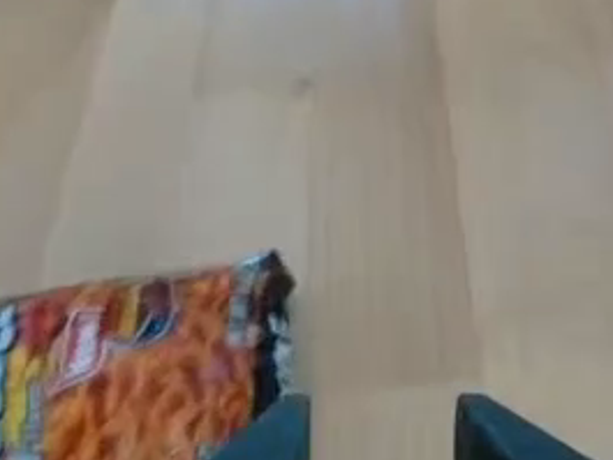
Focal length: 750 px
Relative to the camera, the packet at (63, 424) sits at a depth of 16.7cm.
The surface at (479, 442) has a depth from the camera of 8.9cm.
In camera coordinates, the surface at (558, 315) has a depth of 19.7cm.
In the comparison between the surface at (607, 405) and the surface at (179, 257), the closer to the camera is the surface at (607, 405).
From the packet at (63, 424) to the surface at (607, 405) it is 12.9cm.
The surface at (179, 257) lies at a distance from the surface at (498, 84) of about 12.2cm.
